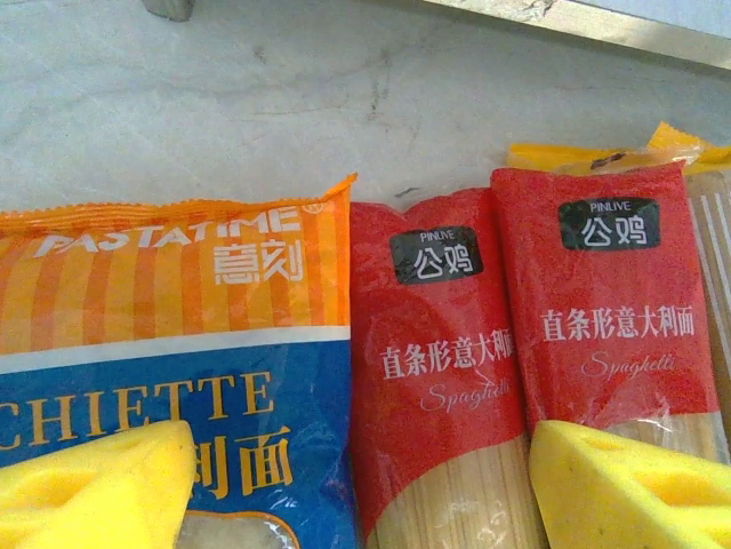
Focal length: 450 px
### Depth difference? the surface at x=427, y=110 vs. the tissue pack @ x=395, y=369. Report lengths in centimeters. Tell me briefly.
I don't see any tissue pack in this image.

